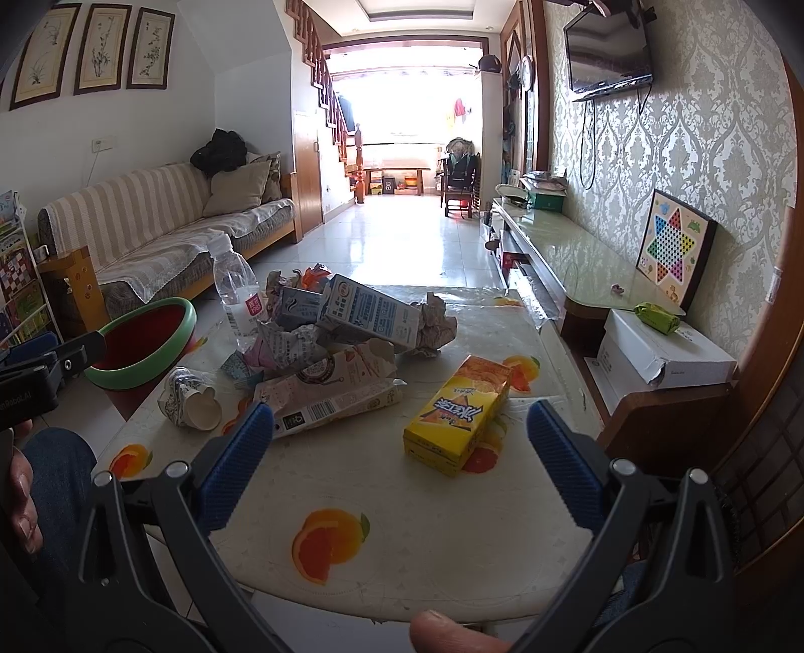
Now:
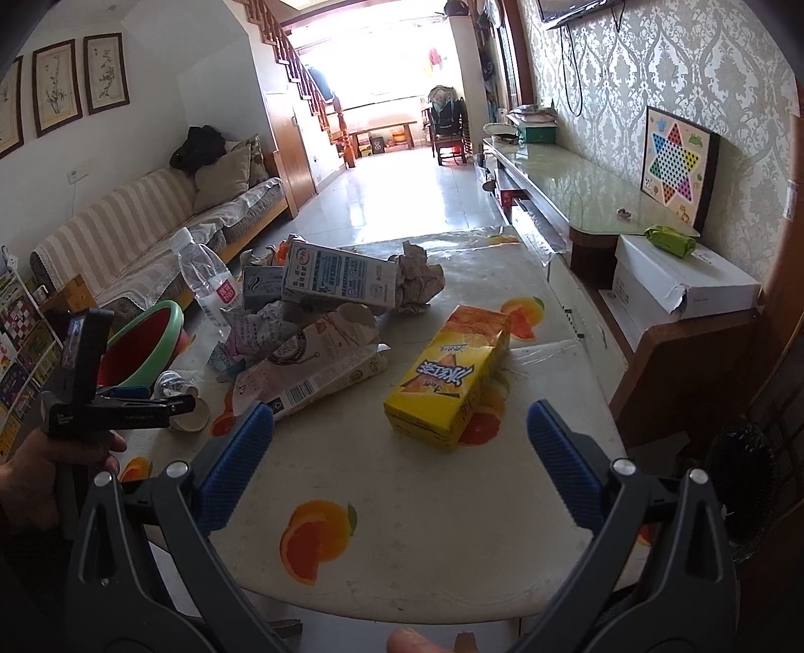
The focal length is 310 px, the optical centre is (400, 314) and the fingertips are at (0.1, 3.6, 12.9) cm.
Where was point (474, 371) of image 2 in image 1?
[483, 411]
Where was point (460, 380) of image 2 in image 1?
[471, 417]
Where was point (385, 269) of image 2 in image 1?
[411, 314]
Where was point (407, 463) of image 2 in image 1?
[416, 484]
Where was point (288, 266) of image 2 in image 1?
[329, 295]
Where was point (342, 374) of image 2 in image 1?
[362, 400]
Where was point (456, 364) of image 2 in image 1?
[468, 404]
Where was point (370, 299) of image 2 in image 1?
[395, 338]
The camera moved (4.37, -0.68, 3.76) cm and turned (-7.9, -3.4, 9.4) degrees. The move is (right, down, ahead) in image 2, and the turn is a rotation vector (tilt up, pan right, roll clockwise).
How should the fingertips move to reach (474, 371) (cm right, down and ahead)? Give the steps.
In image 1: (483, 411)
Lens distortion: too large to triangulate
Estimated depth ≈ 22.7 cm
Right of the camera ≈ 5.6 cm
Down from the camera ≈ 4.3 cm
Offset = (right, down, depth) − fingertips = (5.6, 4.3, 22.7) − (0.1, 3.6, 12.9) = (5.5, 0.7, 9.8) cm
If I closed now, would that point be between the fingertips? no
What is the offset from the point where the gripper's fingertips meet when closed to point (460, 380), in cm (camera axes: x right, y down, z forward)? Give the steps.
In image 1: (471, 417)
Lens distortion: too large to triangulate
Estimated depth ≈ 22.3 cm
Right of the camera ≈ 4.5 cm
Down from the camera ≈ 4.9 cm
Offset = (right, down, depth) − fingertips = (4.5, 4.9, 22.3) − (0.1, 3.6, 12.9) = (4.4, 1.3, 9.4) cm
If I closed now, would that point be between the fingertips? no
